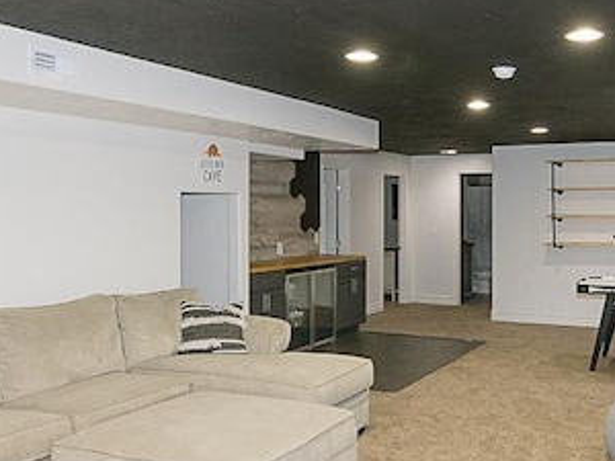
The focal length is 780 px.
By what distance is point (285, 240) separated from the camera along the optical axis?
27.0ft

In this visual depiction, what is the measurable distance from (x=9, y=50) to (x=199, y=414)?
1840mm

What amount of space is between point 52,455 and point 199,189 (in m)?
2.69

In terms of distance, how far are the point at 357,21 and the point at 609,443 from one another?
251cm

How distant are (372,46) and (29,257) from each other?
227 cm

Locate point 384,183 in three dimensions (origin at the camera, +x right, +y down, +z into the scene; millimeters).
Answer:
(1081, -657, 10818)

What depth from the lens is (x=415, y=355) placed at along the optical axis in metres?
7.28

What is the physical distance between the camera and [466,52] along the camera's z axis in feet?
12.5

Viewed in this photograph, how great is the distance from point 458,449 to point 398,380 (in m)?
1.86

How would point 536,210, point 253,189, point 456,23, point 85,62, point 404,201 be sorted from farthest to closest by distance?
point 404,201
point 536,210
point 253,189
point 85,62
point 456,23

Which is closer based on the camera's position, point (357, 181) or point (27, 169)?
point (27, 169)

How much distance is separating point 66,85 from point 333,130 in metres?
2.53

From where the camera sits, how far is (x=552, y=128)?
7.48m

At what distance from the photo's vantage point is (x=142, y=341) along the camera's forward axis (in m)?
4.79

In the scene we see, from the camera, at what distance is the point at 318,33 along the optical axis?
3491 millimetres

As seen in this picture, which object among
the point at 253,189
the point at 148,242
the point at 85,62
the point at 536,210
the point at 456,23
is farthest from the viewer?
the point at 536,210

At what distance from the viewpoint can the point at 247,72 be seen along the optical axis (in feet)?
14.8

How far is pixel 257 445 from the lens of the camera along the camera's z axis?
10.9 feet

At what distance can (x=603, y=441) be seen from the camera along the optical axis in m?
4.48

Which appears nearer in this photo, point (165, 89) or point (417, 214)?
point (165, 89)

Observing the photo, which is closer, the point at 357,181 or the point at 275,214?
the point at 275,214

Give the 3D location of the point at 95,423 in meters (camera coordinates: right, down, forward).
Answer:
(-0.96, 0.88, 3.73)

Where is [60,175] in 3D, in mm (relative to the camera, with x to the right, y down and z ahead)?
(-1421, -325, 4721)
